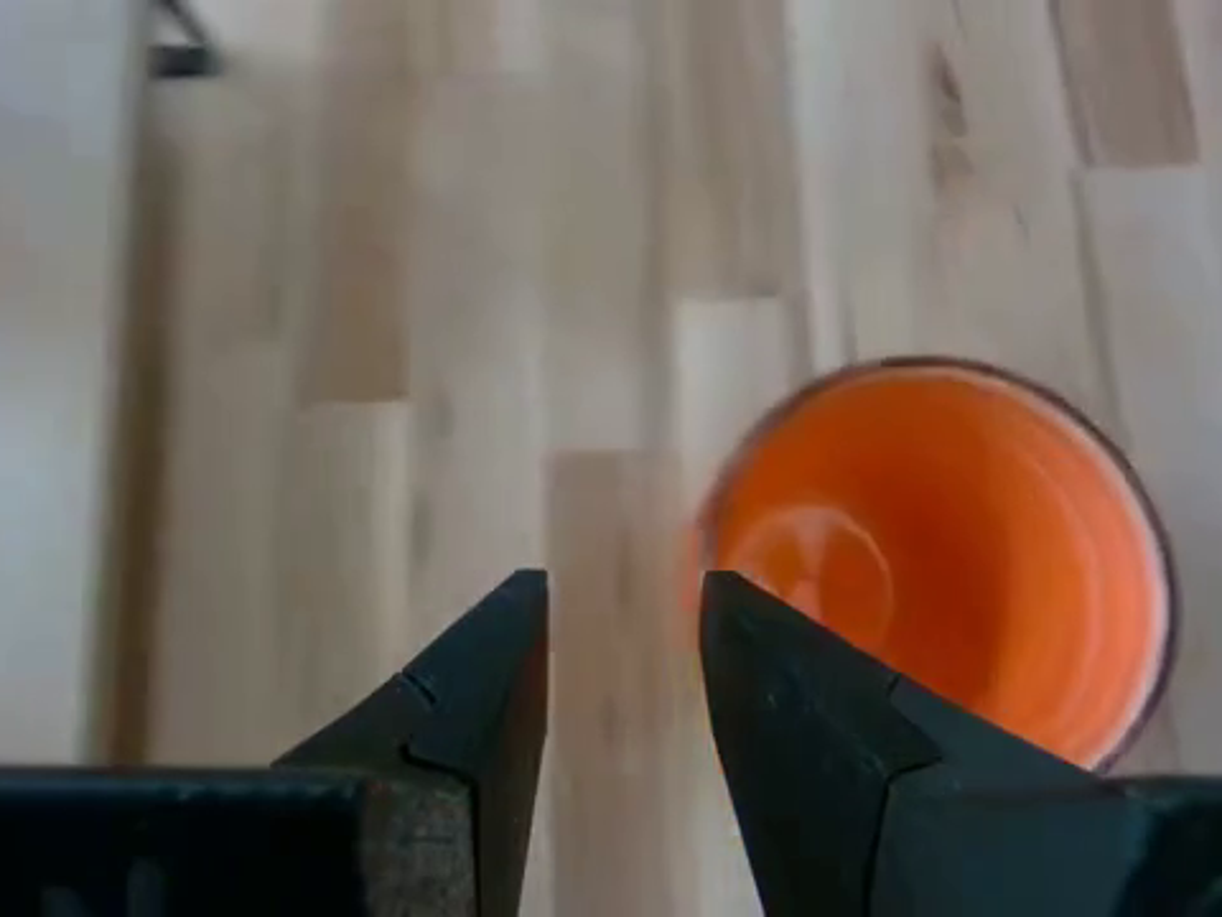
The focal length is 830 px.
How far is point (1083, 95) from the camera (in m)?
0.278
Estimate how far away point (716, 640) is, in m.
0.096
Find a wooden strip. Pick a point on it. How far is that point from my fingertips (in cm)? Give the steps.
Where the fingertips would meet: pixel (637, 611), depth ≈ 11.0 cm
Wooden strip: pixel (1123, 67), depth ≈ 27.9 cm
Ahead = object depth − fingertip depth = 27.9 − 11.0 = 16.9 cm
Right of the fingertips ≈ 18.3 cm
Down from the fingertips ≈ -15.6 cm
Total distance = √(ahead² + right² + down²) = √(16.9² + 18.3² + (-15.6)²) = 29.4 cm
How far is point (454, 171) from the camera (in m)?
0.282
